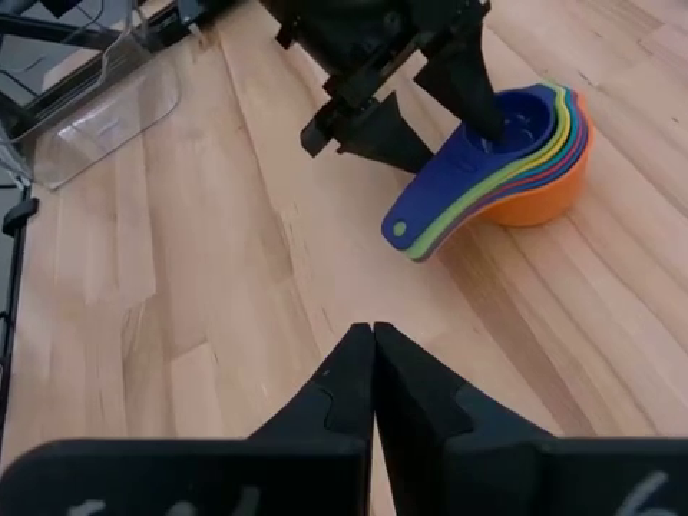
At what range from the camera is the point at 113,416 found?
1.307ft

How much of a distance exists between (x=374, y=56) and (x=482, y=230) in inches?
5.79

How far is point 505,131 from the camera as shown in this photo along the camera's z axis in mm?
297

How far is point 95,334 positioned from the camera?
1.492 feet

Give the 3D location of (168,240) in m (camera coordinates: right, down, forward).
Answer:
(-0.181, -0.018, 0.477)

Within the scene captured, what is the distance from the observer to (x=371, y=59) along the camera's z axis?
0.905 ft

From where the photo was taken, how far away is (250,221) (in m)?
0.443

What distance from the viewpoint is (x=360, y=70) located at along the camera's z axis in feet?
0.918

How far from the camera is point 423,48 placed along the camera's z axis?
25.8 cm

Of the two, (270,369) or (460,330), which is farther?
(270,369)

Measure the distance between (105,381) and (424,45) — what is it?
15.21 inches

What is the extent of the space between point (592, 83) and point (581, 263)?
0.514 feet

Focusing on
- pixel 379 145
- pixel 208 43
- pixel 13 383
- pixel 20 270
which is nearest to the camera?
pixel 379 145

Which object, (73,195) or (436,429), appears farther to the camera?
(73,195)

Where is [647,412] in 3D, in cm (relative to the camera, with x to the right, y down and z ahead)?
(16.5, 8.4, 25.7)

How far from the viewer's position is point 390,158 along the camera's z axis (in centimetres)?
32.8

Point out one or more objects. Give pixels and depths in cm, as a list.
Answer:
- measuring cups (523, 151): 27.9 cm

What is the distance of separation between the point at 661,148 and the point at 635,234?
69mm
